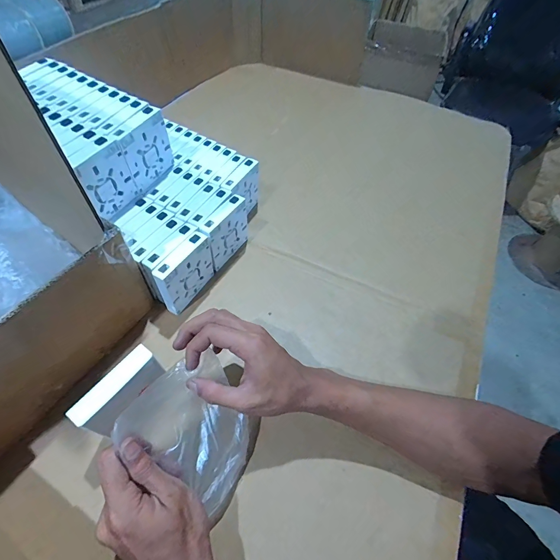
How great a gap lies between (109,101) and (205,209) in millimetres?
197

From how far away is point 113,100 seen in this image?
449 mm

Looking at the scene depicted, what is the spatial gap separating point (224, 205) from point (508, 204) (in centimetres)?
192.8

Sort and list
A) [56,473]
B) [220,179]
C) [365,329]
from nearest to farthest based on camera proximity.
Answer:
[56,473], [365,329], [220,179]

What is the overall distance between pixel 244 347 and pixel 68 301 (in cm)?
18.3

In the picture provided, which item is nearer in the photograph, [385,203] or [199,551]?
[199,551]

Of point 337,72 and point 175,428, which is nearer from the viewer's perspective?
point 175,428

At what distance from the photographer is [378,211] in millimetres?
943

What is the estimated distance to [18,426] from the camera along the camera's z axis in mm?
339

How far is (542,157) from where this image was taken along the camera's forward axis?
1.524 meters

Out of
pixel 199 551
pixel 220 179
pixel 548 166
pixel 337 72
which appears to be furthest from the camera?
pixel 548 166

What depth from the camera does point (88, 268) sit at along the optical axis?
32.1 centimetres

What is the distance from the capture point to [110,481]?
248 millimetres

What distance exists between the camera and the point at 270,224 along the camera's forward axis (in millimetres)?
559

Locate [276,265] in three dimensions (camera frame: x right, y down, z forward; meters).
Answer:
(-0.006, -0.022, 0.512)

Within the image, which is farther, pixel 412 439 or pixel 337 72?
pixel 337 72

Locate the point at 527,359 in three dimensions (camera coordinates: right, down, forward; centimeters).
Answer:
(103.1, 33.0, 133.6)

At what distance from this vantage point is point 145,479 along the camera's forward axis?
0.861 feet

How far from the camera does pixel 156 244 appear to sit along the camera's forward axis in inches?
16.31

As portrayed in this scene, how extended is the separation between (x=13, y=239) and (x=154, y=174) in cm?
19.7

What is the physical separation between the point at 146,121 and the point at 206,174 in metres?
0.108

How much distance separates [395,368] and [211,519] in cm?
27.0

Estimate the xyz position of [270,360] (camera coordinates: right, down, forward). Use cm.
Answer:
(-0.9, 7.6, 30.1)
